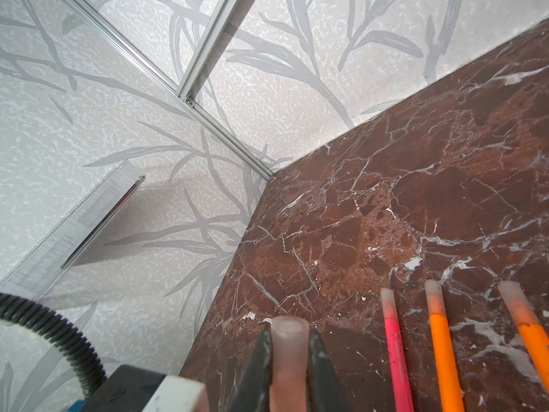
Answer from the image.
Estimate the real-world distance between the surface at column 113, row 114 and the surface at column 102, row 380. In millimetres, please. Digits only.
740
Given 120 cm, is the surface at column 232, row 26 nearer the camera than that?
Yep
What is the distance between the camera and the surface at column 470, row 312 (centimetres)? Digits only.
21.6
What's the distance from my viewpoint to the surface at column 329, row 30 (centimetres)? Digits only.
49.3
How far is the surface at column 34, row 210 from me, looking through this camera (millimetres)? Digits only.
551
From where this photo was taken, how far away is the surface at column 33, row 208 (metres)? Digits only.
0.551
